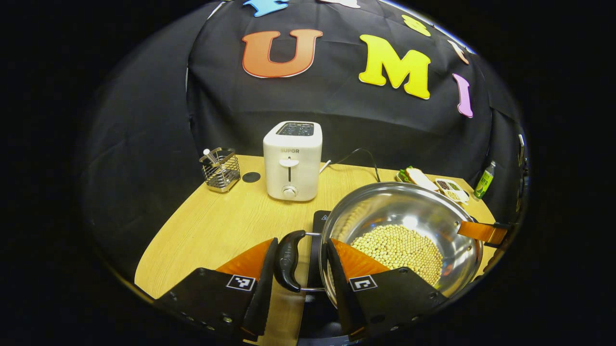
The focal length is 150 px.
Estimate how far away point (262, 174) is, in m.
0.436
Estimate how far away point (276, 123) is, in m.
0.535
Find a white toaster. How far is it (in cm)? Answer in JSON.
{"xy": [294, 140], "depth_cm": 27.1}
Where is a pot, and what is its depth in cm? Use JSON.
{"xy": [392, 202], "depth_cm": 20.8}
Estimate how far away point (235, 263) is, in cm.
8.6
